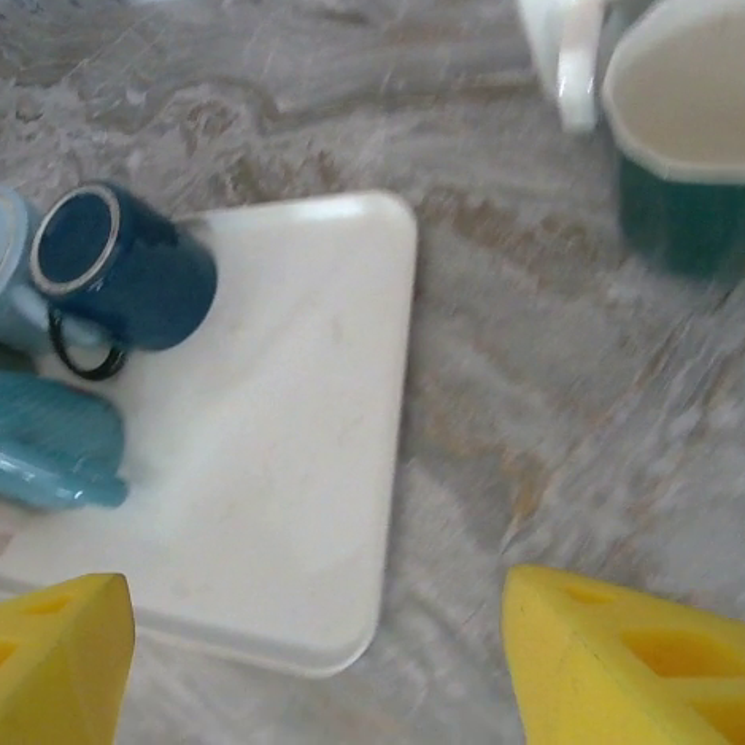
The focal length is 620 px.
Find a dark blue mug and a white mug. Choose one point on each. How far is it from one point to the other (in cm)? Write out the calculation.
Dark blue mug: at (111, 264), depth ≈ 34.8 cm
White mug: at (574, 21), depth ≈ 24.7 cm
Difference in the image plane ≈ 23.3 cm
Depth difference = 34.8 - 24.7 = 10.1 cm
Straight-line distance = sqrt(difference in the image plane^2 + depth difference^2) = sqrt(23.3^2 + 10.1^2) = 25.4 cm
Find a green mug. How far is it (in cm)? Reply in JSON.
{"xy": [709, 92], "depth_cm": 21.9}
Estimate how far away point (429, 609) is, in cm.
29.9
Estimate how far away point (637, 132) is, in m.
0.212
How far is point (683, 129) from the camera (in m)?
0.215
